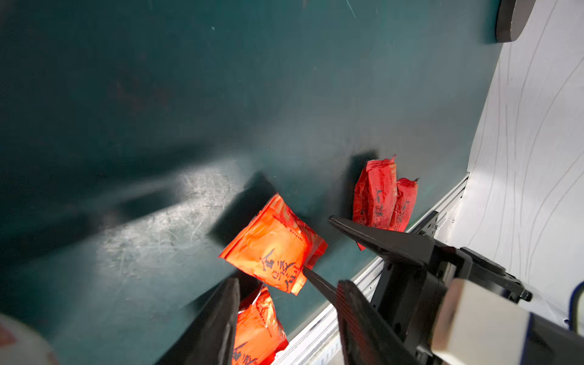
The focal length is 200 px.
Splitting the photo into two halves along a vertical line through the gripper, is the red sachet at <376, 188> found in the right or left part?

right

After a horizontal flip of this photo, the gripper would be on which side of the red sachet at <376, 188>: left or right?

right

